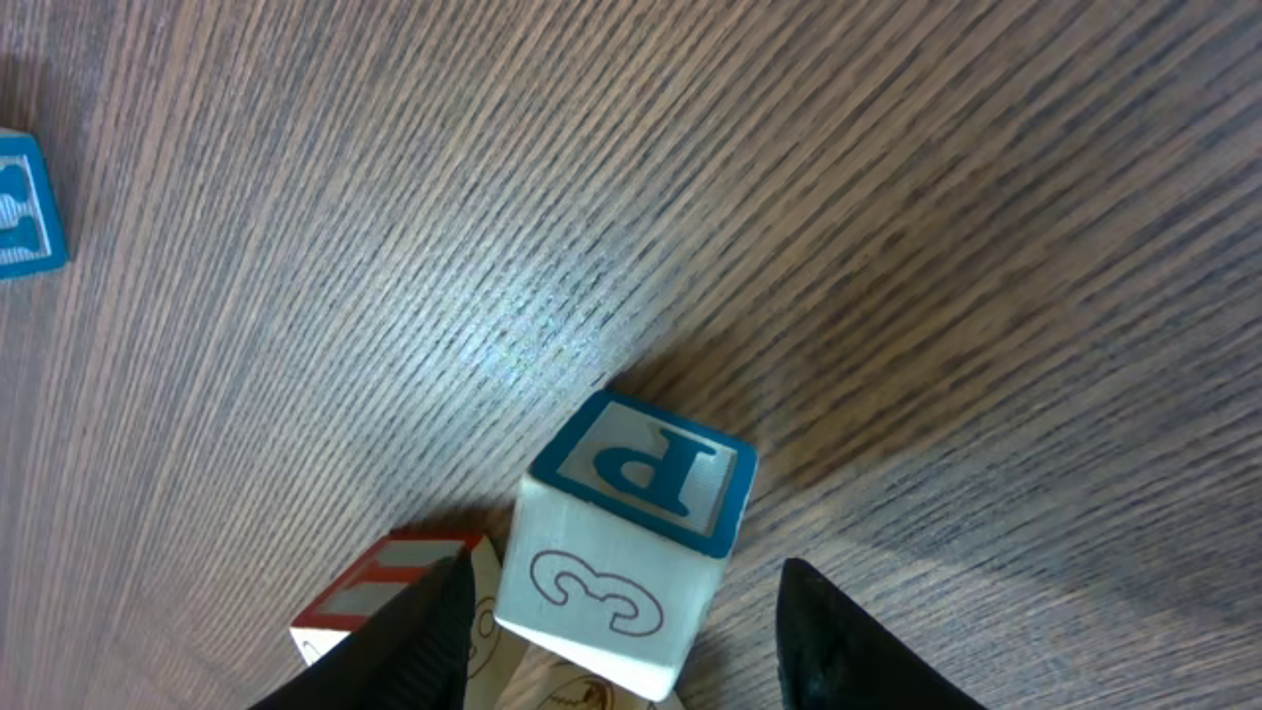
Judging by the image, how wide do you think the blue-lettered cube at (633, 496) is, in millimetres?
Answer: 28 mm
